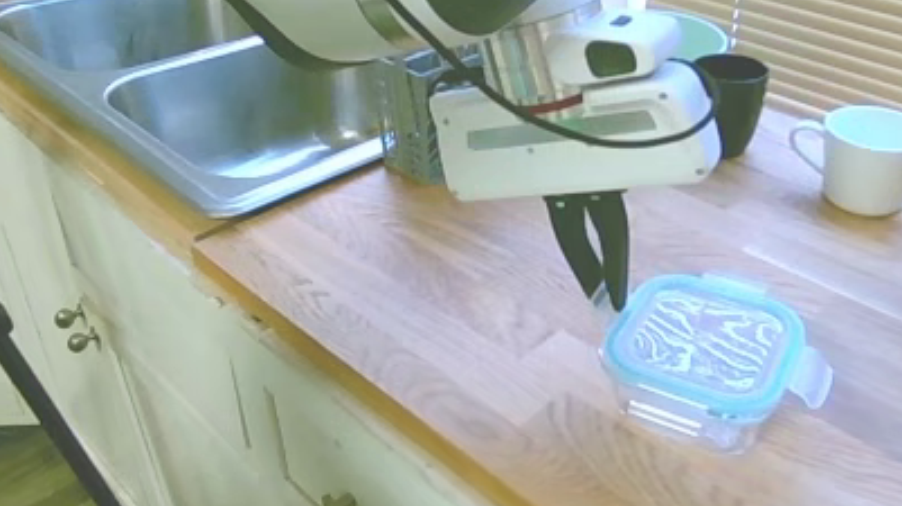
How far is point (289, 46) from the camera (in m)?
0.531
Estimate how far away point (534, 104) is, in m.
0.585
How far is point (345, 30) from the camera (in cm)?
49.9
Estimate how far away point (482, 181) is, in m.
0.639
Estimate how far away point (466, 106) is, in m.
0.619
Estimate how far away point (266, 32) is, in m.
0.528
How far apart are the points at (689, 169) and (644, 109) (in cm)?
4.8
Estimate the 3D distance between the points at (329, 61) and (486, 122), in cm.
12.4
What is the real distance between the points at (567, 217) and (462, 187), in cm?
8.2
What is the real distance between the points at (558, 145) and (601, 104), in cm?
4.7
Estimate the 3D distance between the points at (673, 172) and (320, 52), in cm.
23.0
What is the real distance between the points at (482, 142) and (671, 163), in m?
0.140
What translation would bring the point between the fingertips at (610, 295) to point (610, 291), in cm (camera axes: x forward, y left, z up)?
-1.5, 0.1, 0.5
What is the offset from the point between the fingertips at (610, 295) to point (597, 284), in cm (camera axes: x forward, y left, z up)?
-1.3, 1.1, 1.0
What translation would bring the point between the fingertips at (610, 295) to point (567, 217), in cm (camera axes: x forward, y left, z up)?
-2.7, 3.2, 5.9
